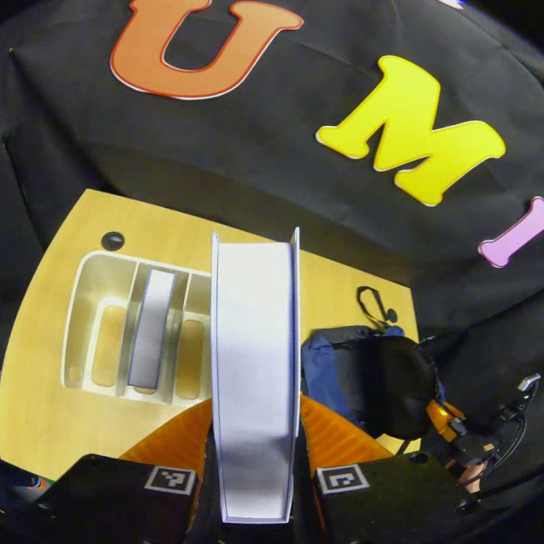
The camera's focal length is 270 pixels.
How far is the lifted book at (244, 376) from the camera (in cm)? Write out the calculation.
Physical span ≈ 3.9 cm
Opposite edges: (211, 377), (300, 376)
Span in the image = sqrt((300 - 211)^2 + (377 - 376)^2) = 89 px
Distance = focal length * physical span / span in the image = 270 * 3.9 / 89 = 11.8 cm
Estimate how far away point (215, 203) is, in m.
0.609
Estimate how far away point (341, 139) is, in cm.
39.6
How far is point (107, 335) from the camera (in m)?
0.451
